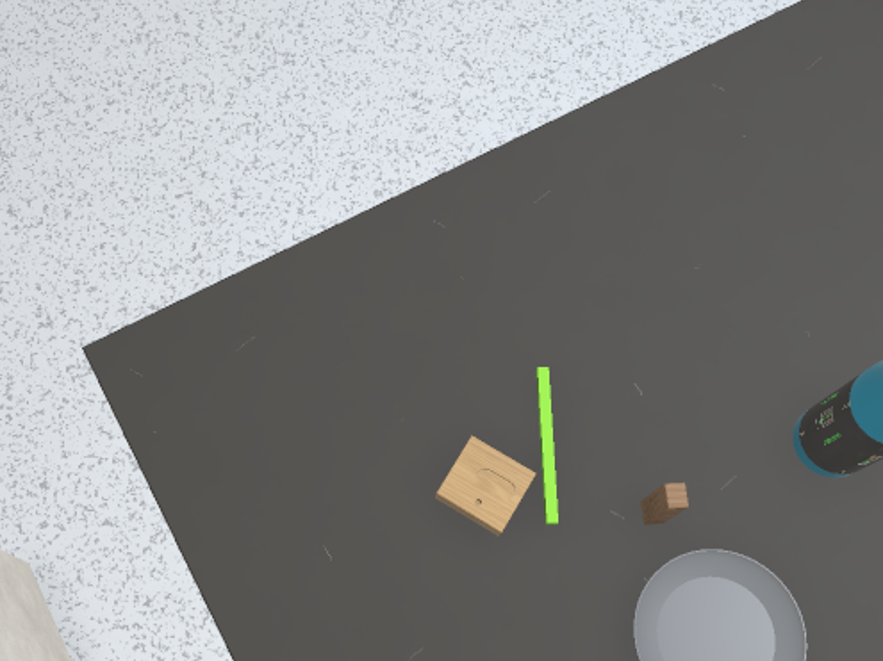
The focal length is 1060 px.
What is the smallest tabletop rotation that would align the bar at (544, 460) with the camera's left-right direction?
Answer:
~88 deg.
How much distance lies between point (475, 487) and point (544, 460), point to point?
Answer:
~6.9cm.
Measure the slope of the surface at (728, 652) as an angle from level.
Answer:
~0 deg.
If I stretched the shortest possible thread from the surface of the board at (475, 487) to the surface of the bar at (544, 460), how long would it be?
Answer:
~0.8cm.
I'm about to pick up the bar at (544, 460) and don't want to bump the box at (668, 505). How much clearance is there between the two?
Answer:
~7.4cm.
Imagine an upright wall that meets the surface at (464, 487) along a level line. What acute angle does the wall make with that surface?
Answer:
~89 deg.
